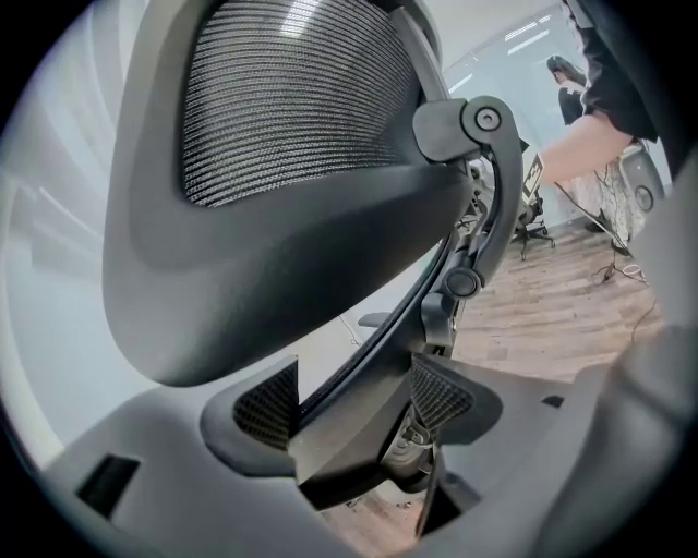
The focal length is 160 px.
deeper object, the surface at (x=284, y=372) vs the surface at (x=478, y=310): the surface at (x=478, y=310)
the surface at (x=450, y=286) distance from lens: 4.7 inches
the surface at (x=250, y=284) camera range: 2.4 inches
the surface at (x=291, y=258)–the surface at (x=284, y=372) distance: 2.6 inches
line length the surface at (x=478, y=310) to the surface at (x=471, y=343): 16.0 inches
the surface at (x=471, y=343) distance to camera: 40.5 inches
the surface at (x=280, y=231) z distance from camera: 2.6 inches
the surface at (x=291, y=258) range from camera: 2.7 inches
